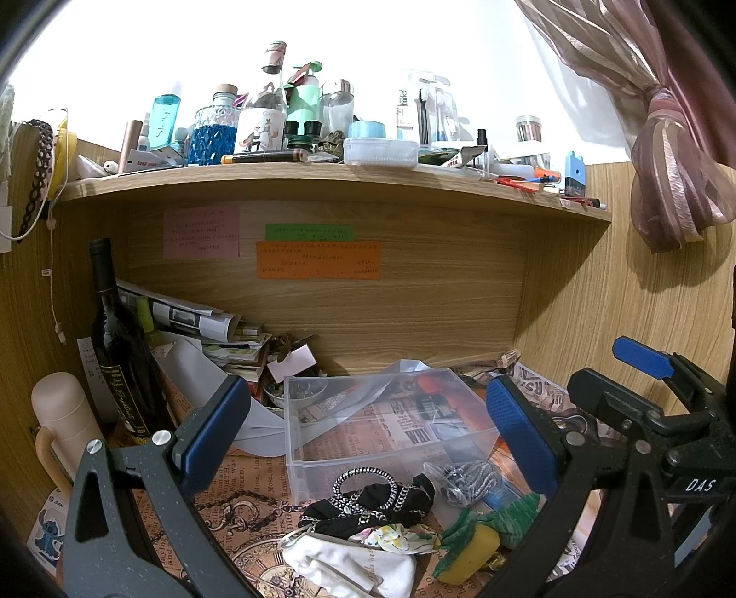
**How far off is the bagged steel scourer at column 464, row 483 from whoever took this picture, in centimeters?**
around 24.6 cm

**From the camera, how far is the floral scrunchie at column 396, row 538, in centimeters?**
around 15.8 cm

**Which is the closer of the two, point column 279, row 66 or point column 257, row 269?**
point column 279, row 66

